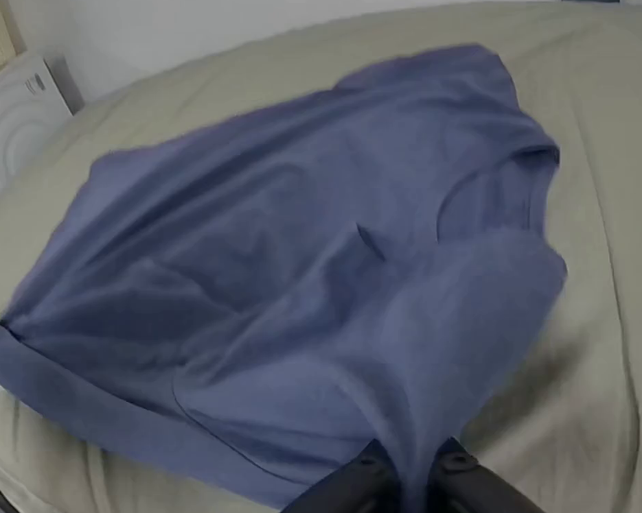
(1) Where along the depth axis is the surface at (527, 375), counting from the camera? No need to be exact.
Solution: ~18 cm
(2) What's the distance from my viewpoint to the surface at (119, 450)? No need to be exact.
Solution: ~22 cm
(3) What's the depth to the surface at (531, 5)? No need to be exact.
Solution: ~69 cm
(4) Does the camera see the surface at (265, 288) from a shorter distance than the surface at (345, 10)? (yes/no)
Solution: yes
